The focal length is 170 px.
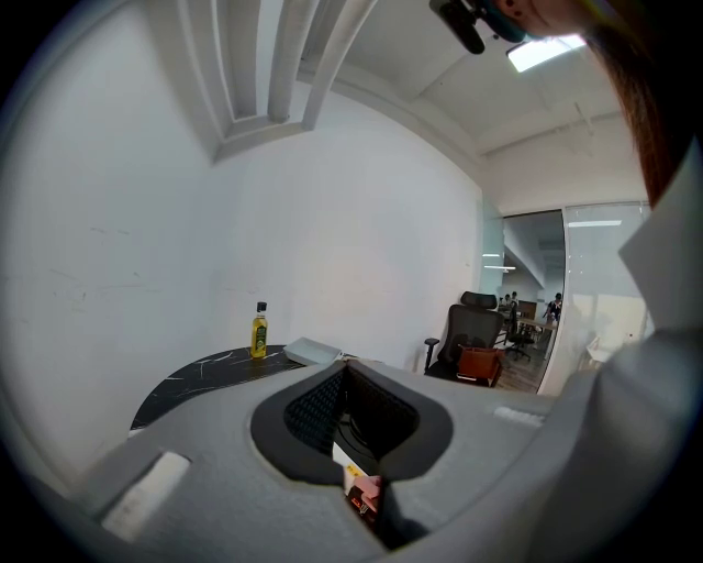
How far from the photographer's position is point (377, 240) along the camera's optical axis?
45.39 inches

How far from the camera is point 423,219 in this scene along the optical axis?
131.9 centimetres

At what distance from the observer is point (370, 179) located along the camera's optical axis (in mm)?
1101

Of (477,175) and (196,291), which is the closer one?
(196,291)

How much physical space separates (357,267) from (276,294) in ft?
1.785

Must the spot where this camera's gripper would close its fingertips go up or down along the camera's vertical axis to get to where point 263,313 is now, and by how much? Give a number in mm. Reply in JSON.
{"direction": "down", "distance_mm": 71}

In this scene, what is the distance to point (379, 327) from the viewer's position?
1.212m

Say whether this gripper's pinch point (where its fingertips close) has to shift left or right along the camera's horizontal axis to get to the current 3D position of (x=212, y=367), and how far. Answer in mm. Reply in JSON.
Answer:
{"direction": "left", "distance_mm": 438}

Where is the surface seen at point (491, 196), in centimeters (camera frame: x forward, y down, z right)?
(203.3, -137.3, 233.6)

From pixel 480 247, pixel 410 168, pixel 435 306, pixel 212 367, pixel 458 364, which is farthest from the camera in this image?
pixel 480 247

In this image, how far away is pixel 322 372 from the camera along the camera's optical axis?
8.9 cm

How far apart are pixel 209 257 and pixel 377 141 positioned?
4.824 feet

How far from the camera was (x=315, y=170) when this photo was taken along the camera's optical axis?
3.120ft

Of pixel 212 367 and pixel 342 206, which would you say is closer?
pixel 212 367

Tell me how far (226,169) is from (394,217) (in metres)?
1.183

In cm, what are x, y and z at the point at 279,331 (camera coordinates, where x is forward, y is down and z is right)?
(94.2, 31.2, -41.8)

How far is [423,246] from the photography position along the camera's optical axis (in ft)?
4.373

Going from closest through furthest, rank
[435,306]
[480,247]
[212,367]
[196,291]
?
[212,367]
[196,291]
[435,306]
[480,247]

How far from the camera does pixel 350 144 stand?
1.026 meters

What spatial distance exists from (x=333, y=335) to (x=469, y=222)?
75.73 inches

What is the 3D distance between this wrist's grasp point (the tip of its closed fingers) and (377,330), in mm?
1163

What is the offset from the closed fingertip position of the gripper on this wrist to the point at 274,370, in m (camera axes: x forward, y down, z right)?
(0.389, 0.254, -0.262)

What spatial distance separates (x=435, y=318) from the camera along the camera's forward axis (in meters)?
1.464

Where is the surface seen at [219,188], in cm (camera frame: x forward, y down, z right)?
(74.5, -53.3, -75.0)

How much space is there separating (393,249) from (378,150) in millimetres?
817

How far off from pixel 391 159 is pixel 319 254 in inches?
39.40

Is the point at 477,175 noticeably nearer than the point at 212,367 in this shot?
No
